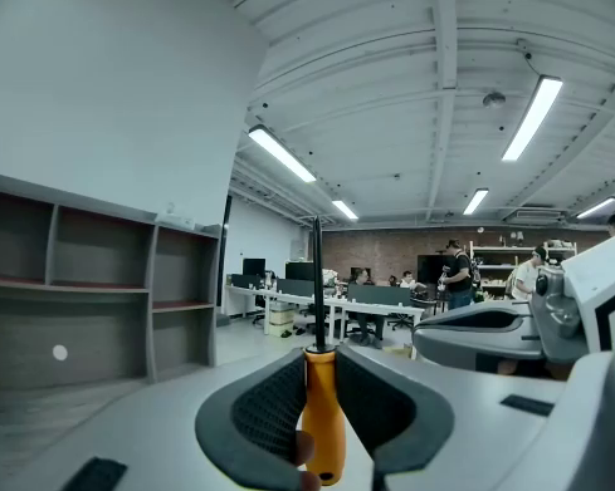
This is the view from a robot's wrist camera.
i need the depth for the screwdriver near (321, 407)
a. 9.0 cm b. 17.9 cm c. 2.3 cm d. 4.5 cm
a
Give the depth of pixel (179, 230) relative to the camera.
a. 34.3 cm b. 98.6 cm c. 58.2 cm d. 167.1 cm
c
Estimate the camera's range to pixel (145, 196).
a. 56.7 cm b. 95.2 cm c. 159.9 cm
a
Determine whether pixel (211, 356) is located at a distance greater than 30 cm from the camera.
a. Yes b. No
a
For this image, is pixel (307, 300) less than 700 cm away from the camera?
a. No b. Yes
b
